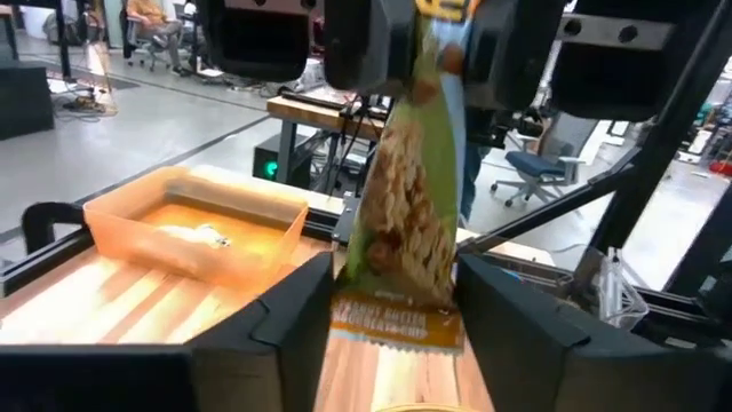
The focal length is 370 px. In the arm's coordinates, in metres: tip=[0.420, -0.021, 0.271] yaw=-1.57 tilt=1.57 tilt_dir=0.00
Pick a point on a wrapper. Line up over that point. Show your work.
Wrapper: at (395, 310)
Spot straight below the gripper: (402, 274)
Error right in the image: about -0.002 m
Error up in the image: about -0.012 m
Image right, in the arm's axes = (cos(yaw), sin(yaw)) = (cos(-1.57), sin(-1.57)) = (0.001, -1.000)
Image up, in the arm's axes = (-sin(yaw), cos(yaw)) = (1.000, 0.001)
Move = error right * image right + error up * image up = -0.002 * (0.001, -1.000) + (-0.012) * (1.000, 0.001) = (-0.012, 0.002) m
Target = tip + move = (0.420, -0.021) + (-0.012, 0.002) = (0.408, -0.019) m
Length of the move = sqrt((-0.012)^2 + 0.002^2) = 0.012 m
Lined up to begin with (within 0.02 m)? 0.012 < 0.02, so yes
